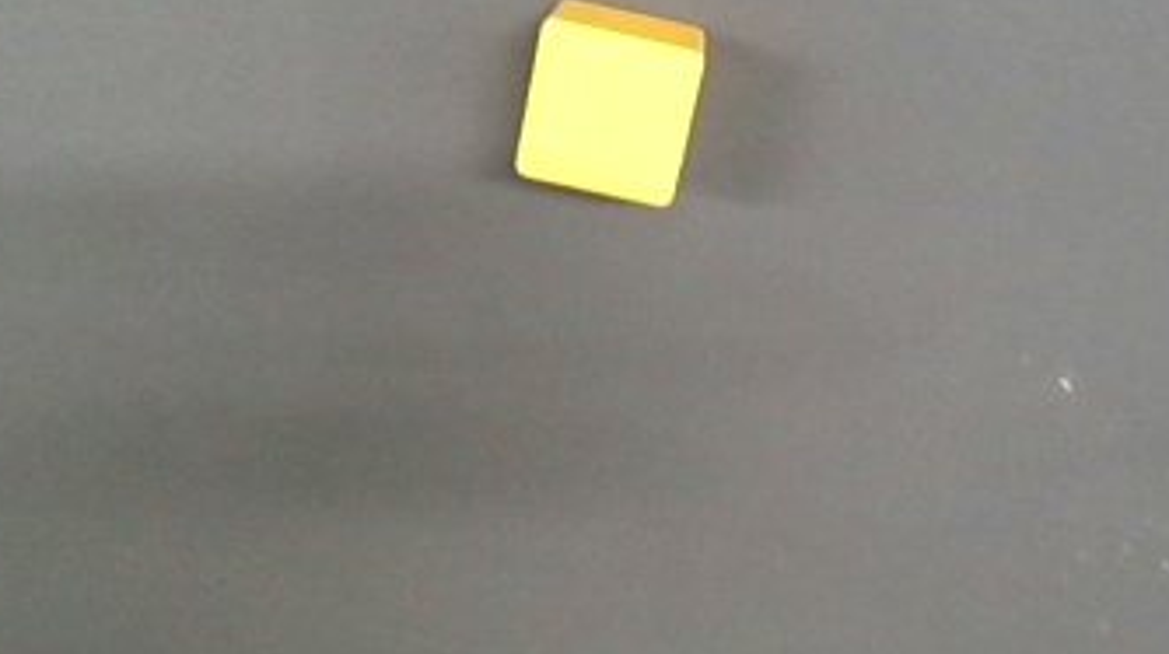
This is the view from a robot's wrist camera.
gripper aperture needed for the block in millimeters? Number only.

53

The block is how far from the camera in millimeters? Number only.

409

